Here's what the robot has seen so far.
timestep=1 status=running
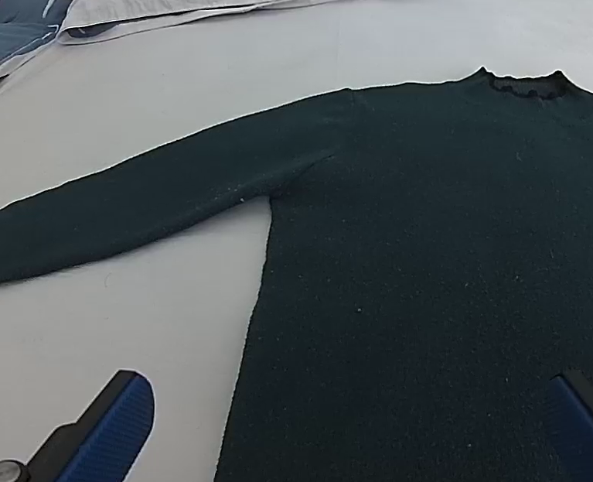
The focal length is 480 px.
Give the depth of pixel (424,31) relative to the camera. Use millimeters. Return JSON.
{"value_mm": 611}
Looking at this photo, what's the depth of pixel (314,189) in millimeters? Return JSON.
{"value_mm": 370}
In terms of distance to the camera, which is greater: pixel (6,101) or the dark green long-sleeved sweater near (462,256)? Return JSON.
{"value": "pixel (6,101)"}
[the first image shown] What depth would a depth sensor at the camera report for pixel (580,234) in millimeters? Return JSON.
{"value_mm": 304}
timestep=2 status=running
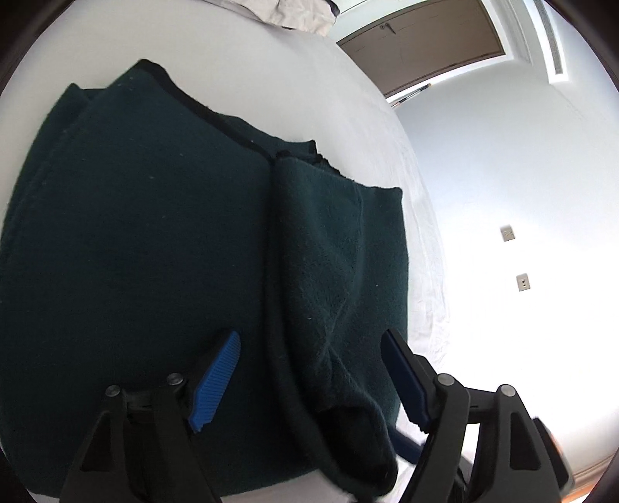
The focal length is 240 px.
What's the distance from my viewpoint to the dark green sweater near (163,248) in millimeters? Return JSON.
{"value_mm": 102}
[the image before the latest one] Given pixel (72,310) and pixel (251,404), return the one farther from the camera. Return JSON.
{"value": "pixel (72,310)"}
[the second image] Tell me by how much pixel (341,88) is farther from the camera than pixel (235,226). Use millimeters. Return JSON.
{"value_mm": 308}
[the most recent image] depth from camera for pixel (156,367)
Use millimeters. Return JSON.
{"value_mm": 86}
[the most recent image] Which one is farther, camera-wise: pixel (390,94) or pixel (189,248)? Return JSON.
{"value": "pixel (390,94)"}
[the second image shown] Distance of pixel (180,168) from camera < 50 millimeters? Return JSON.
{"value": false}
